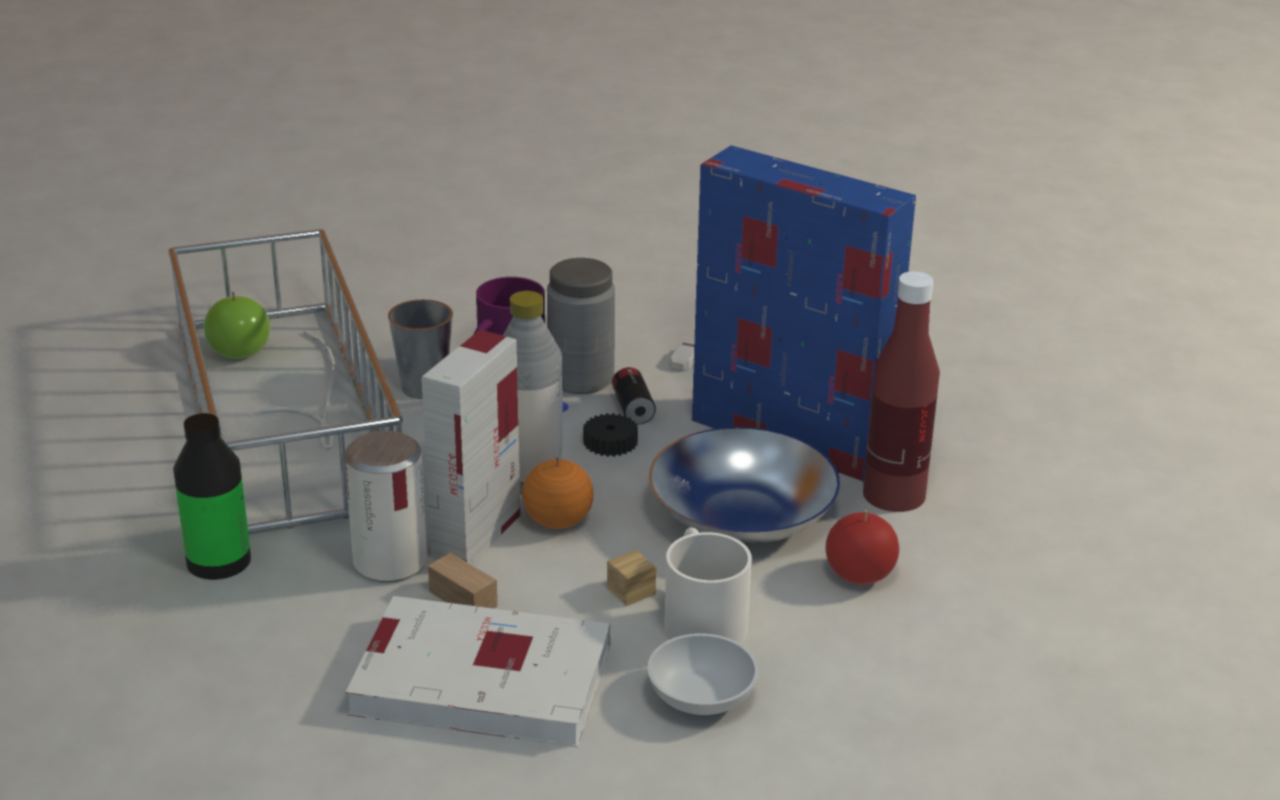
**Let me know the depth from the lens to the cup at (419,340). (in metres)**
1.85 metres

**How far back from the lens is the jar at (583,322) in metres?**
1.86 metres

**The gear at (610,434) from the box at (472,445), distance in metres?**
0.25 metres

